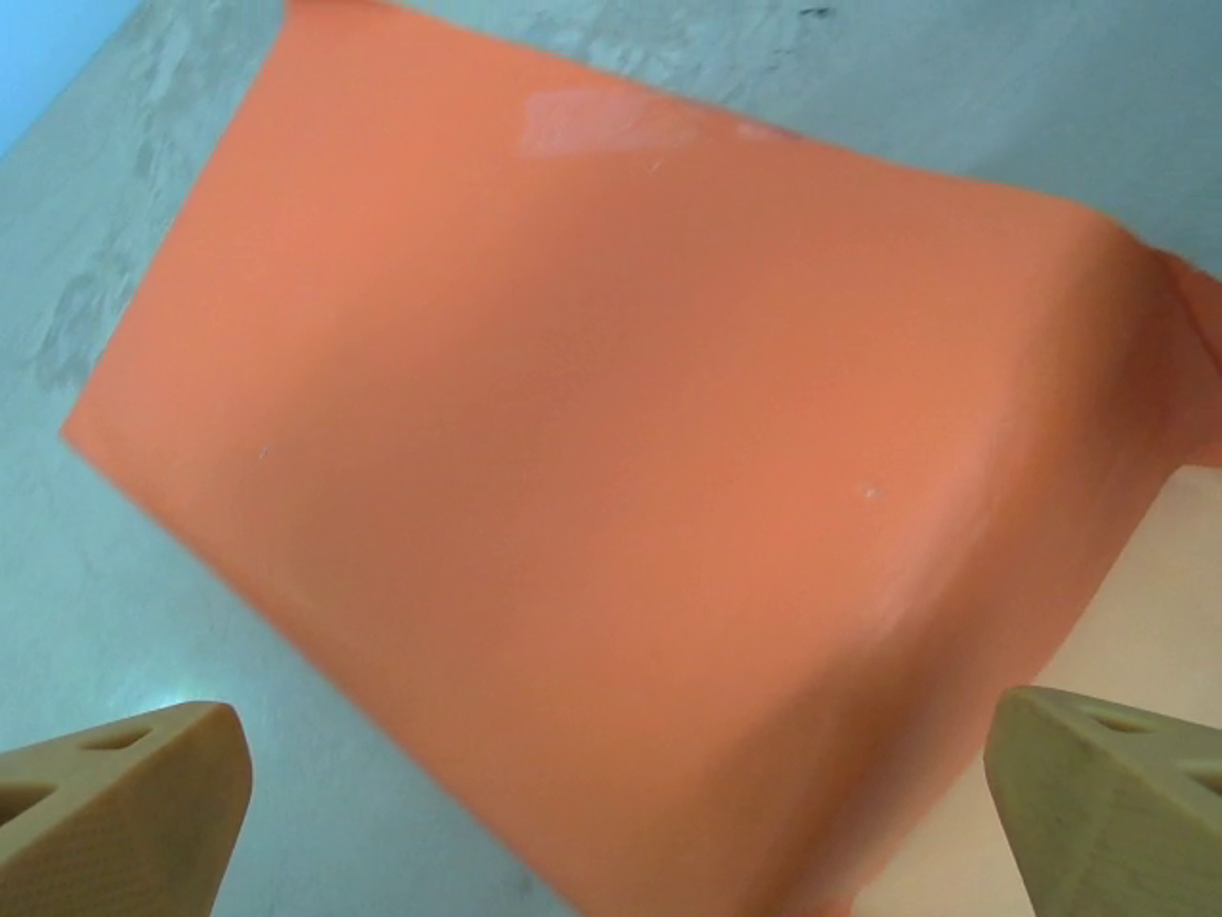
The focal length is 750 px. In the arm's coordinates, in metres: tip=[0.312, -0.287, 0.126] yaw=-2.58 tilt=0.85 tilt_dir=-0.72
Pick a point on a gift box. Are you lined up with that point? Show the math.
Gift box: pixel (766, 535)
Spot straight below the gripper: (675, 726)
Gap right in the picture ≈ 0.017 m
Gap up in the picture ≈ 0.032 m
Picture right, in the arm's axes = (cos(yaw), sin(yaw)) = (cos(-2.58), sin(-2.58)) = (-0.846, -0.533)
Picture up, in the arm's axes = (-sin(yaw), cos(yaw)) = (0.533, -0.846)
Move = gap right × picture right + gap up × picture up = 0.017 × (-0.846, -0.533) + 0.032 × (0.533, -0.846) = (0.003, -0.036) m
Target = tip + move = (0.312, -0.287) + (0.003, -0.036) = (0.315, -0.323) m
Length of the move = √(0.003² + (-0.036)²) = 0.036 m
Lined up (within 0.02 m)? 0.036 ≥ 0.02, so no
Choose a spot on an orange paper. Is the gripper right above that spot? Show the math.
Orange paper: pixel (384, 344)
Spot straight below the gripper: (675, 726)
Gap right in the picture ≈ -0.064 m
Gap up in the picture ≈ 0.082 m
Picture right, in the arm's axes = (cos(yaw), sin(yaw)) = (cos(-2.58), sin(-2.58)) = (-0.846, -0.533)
Picture up, in the arm's axes = (-sin(yaw), cos(yaw)) = (0.533, -0.846)
Move = gap right × picture right + gap up × picture up = -0.064 × (-0.846, -0.533) + 0.082 × (0.533, -0.846) = (0.098, -0.035) m
Target = tip + move = (0.312, -0.287) + (0.098, -0.035) = (0.410, -0.322) m
Length of the move = √(0.098² + (-0.035)²) = 0.104 m
Lined up (within 0.02 m)? 0.104 ≥ 0.02, so no
